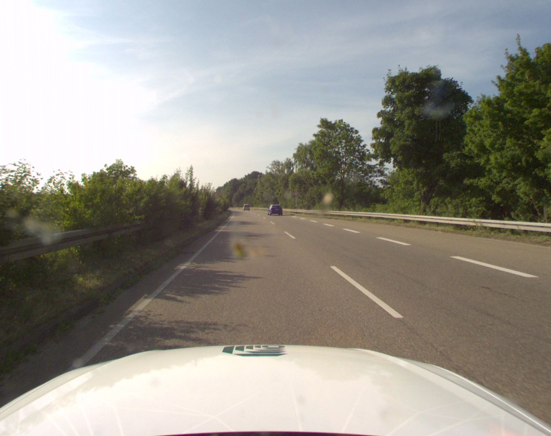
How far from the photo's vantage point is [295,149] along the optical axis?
64.2 meters

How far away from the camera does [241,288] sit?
7.08 meters

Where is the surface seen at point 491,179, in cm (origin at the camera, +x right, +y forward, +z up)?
(1117, 2062, 202)

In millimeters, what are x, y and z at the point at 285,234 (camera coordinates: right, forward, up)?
(430, 19530, -783)

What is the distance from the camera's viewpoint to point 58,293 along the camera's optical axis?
5.48 meters

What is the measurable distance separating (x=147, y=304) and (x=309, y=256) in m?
6.09

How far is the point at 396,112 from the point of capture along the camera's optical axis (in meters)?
27.6

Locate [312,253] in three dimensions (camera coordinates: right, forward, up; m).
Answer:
(1.11, 12.00, -1.06)

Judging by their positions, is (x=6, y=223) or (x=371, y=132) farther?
(x=371, y=132)

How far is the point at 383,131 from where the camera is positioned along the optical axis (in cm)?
2710

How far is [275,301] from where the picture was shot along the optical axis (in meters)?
6.12

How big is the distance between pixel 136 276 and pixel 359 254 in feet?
21.9

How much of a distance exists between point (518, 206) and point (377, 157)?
10.3 m

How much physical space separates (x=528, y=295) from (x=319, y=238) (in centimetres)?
1077

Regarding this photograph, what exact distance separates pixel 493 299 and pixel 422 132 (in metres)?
20.6

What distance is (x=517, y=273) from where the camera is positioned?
336 inches

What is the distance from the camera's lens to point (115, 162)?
218 ft

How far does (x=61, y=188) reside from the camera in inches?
275

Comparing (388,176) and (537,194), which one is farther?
(388,176)

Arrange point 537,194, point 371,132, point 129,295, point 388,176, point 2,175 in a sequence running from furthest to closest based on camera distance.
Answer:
1. point 388,176
2. point 371,132
3. point 537,194
4. point 129,295
5. point 2,175

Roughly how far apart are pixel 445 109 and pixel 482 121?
254 inches

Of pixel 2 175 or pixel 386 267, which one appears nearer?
pixel 2 175

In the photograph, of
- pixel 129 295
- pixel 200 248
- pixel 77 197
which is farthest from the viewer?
pixel 200 248
